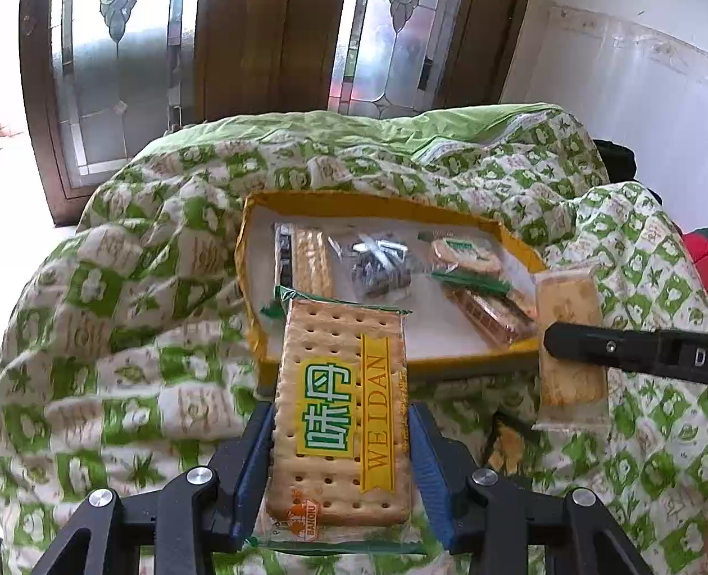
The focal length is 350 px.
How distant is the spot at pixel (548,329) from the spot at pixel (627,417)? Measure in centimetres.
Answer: approx. 21 centimetres
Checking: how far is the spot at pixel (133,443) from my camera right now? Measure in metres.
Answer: approx. 0.16 metres
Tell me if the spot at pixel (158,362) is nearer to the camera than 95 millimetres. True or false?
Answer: false
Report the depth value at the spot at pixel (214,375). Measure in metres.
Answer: approx. 0.21 metres
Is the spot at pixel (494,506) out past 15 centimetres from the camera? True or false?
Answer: false
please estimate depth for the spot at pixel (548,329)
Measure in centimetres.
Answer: approx. 16 centimetres
